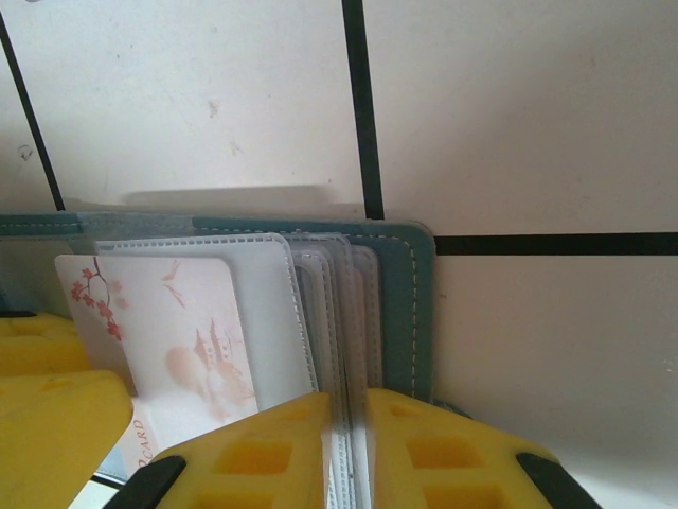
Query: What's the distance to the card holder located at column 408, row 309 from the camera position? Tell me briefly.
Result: The card holder located at column 408, row 309 sits about 86 mm away.
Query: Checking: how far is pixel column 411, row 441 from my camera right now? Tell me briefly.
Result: That's 69 mm.
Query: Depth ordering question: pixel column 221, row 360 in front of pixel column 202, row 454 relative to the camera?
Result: No.
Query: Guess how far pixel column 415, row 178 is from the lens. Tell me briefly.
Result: About 80 mm.
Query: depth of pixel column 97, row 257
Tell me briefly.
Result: Approximately 101 mm.
